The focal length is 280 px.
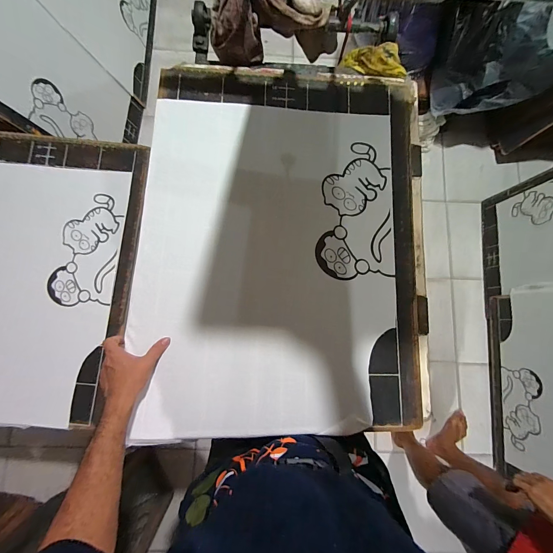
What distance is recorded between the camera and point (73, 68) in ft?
3.613

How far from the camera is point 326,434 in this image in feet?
1.822

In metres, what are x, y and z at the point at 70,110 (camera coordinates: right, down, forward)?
(-0.806, -0.648, 1.096)

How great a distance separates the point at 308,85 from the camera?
682 mm

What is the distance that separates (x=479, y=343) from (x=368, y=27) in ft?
4.534

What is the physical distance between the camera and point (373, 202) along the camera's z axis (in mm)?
655

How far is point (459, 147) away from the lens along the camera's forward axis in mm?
1534

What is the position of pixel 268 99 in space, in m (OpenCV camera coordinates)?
(-0.020, -0.416, 0.668)

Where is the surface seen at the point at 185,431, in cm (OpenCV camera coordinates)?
(-16.6, 28.2, 51.4)

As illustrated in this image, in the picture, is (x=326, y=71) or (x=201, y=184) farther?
(x=326, y=71)

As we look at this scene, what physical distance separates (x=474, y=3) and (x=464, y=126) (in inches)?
23.82

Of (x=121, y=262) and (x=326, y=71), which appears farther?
(x=121, y=262)

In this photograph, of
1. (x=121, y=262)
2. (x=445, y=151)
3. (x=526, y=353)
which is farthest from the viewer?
(x=445, y=151)

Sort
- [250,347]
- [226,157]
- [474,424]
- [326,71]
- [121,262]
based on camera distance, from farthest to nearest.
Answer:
[474,424]
[121,262]
[326,71]
[226,157]
[250,347]

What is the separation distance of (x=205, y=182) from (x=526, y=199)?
1.387 meters

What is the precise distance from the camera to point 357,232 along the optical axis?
642mm

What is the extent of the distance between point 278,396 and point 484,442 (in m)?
1.340

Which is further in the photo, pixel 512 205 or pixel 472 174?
pixel 472 174

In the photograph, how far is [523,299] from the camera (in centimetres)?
121.4

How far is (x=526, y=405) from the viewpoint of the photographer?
1.173m

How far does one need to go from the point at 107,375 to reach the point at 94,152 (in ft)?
2.329

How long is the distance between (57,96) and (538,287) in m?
2.000

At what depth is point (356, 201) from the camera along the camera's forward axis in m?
0.651
